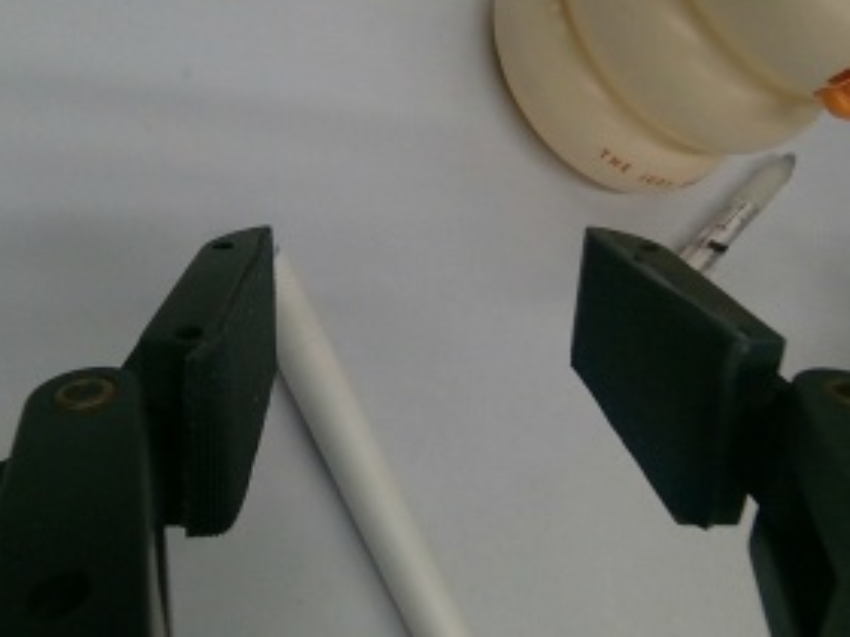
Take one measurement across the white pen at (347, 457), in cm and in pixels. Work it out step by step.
Physical size: about 1.3 cm
Edges: (330, 466), (379, 442)
Apparent size = sqrt((379 - 330)^2 + (466 - 442)^2) = 55 px
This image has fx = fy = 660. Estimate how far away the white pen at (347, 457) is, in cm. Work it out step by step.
Depth = focal length * physical size / apparent size = 660 * 1.3 / 55 = 15.6 cm
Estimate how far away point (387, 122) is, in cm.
19.0
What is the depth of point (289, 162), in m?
0.17
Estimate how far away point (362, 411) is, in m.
0.16
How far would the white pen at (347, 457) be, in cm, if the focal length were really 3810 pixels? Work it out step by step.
Depth = focal length * physical size / apparent size = 3810 * 1.3 / 55 = 90.1 cm
